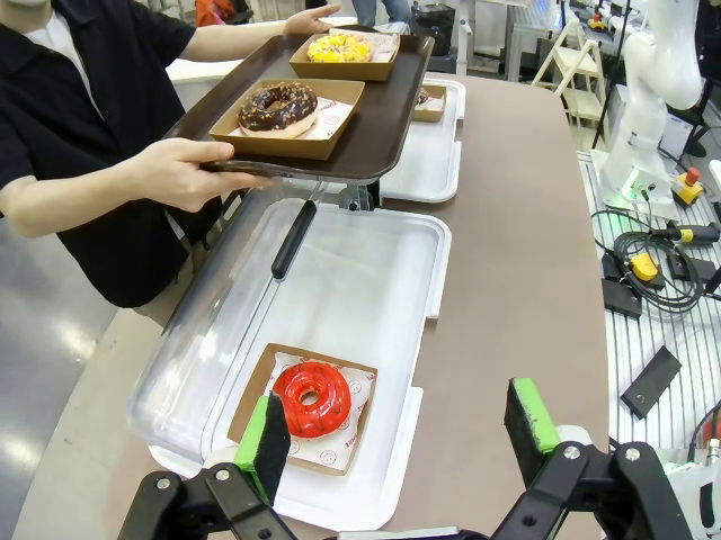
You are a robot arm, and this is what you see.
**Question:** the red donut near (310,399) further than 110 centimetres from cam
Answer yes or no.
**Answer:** No.

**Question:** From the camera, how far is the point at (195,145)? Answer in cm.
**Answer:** The point at (195,145) sits about 39.3 centimetres away.

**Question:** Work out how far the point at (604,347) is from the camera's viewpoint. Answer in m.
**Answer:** Roughly 0.486 metres from the viewpoint.

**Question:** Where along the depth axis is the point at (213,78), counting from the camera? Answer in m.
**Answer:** Maybe 1.172 metres.

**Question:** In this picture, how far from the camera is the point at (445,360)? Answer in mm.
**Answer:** Looks like 499 millimetres.

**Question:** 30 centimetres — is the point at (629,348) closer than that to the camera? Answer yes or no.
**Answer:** No.

